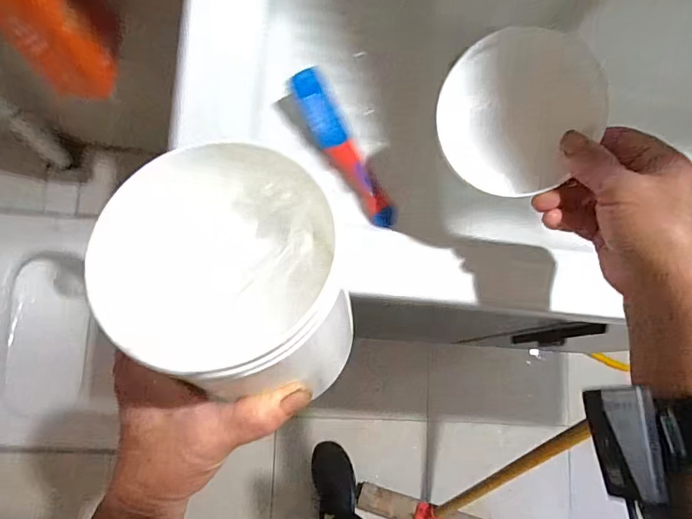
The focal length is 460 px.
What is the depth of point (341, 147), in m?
0.427
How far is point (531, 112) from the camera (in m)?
0.332
